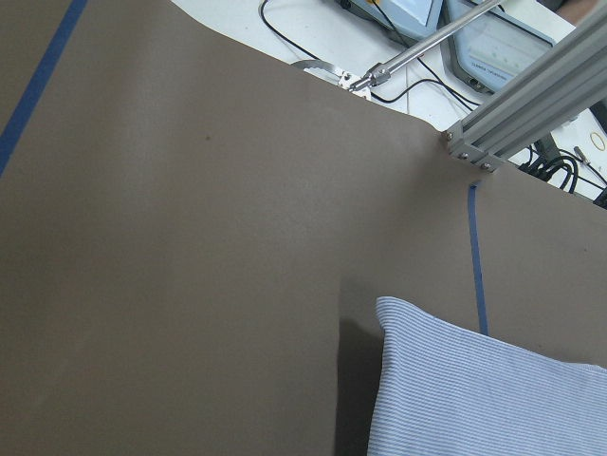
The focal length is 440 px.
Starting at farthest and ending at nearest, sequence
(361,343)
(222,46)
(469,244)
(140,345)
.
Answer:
(469,244), (222,46), (361,343), (140,345)

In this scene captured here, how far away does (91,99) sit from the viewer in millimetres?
315

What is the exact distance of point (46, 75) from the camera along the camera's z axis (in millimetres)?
306

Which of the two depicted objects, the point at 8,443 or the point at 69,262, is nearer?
the point at 8,443

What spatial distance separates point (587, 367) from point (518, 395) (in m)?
0.10

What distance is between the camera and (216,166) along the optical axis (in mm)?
340

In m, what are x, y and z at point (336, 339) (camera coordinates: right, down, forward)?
(0.024, 0.081, 0.327)

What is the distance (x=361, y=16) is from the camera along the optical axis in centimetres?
68.9

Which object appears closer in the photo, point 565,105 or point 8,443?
point 8,443

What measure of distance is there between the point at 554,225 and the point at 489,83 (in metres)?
0.33

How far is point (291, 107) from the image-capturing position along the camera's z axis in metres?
0.40

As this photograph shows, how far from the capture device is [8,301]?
244mm

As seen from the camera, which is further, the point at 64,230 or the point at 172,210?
the point at 172,210

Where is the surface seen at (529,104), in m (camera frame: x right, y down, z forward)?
(0.209, -0.116, 0.407)

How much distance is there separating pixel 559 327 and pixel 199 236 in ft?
1.22

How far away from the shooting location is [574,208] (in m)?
0.55

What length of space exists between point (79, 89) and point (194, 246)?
5.50 inches

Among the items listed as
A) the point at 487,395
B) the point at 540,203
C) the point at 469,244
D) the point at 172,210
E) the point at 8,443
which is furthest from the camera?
the point at 540,203

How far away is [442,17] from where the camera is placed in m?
0.78

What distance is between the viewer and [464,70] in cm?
72.8

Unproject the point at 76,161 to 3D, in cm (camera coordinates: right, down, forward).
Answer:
(-15.1, -4.6, 29.2)

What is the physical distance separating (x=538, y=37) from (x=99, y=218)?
0.94 meters

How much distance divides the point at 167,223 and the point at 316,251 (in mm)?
116
